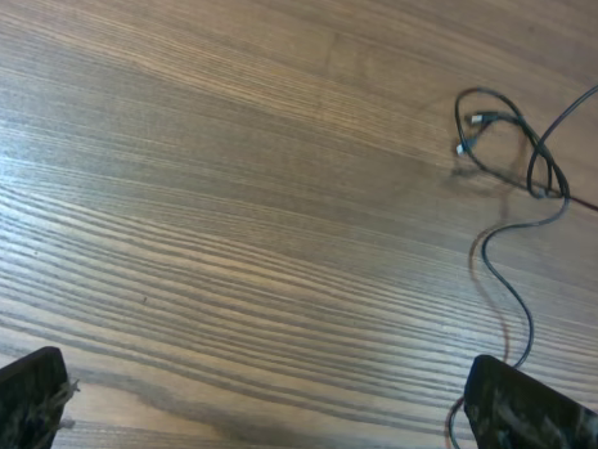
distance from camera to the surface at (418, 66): 42 centimeters
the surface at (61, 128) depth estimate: 31 centimeters
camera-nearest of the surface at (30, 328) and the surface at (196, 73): the surface at (30, 328)
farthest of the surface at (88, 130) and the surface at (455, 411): the surface at (455, 411)
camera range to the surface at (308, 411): 34 centimeters
